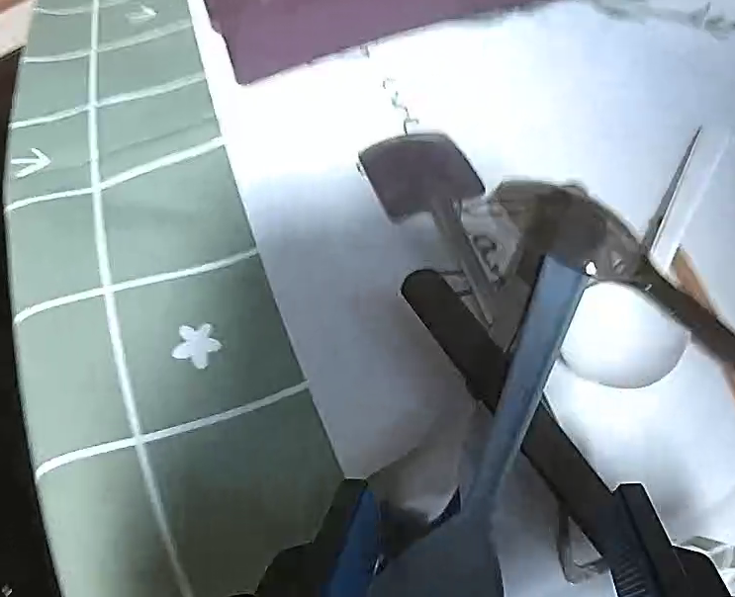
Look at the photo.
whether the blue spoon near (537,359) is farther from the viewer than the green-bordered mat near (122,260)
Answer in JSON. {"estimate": false}
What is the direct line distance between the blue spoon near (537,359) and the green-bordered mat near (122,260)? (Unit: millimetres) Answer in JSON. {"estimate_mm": 129}
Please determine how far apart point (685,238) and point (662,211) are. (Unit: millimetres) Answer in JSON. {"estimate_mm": 13}
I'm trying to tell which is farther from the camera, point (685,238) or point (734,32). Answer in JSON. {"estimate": "point (734,32)"}
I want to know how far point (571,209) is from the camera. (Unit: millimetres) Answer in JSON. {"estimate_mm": 186}
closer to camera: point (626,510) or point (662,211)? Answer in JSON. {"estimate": "point (626,510)"}
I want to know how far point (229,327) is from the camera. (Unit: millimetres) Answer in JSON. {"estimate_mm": 172}
